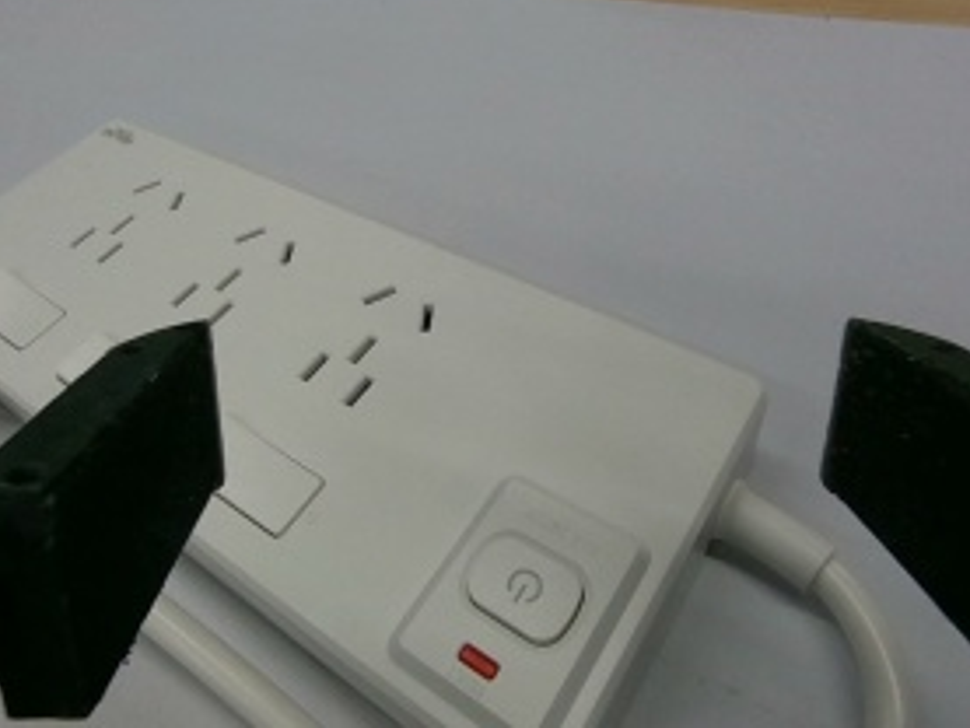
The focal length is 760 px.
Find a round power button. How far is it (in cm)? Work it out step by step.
Location: (516, 582)
Edges: (470, 562), (577, 615)
Apparent span = sqrt((577 - 470)**2 + (615 - 562)**2) = 119 px
Physical span ~ 1.9 cm
Depth = focal length * physical span / apparent span = 760 * 1.9 / 119 = 12.1 cm
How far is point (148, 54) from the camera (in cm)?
32.2
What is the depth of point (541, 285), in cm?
20.4
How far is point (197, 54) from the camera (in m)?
0.316
